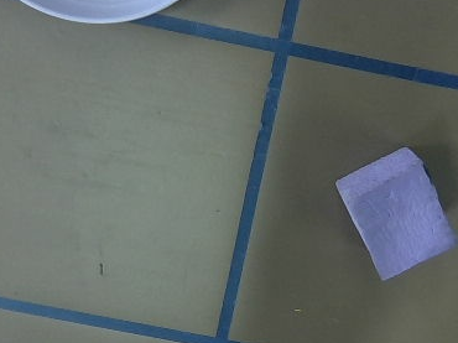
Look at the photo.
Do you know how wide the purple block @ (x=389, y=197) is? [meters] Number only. 0.055
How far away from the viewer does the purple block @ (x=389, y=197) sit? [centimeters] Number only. 37.2
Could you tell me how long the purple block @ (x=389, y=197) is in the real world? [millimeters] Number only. 78
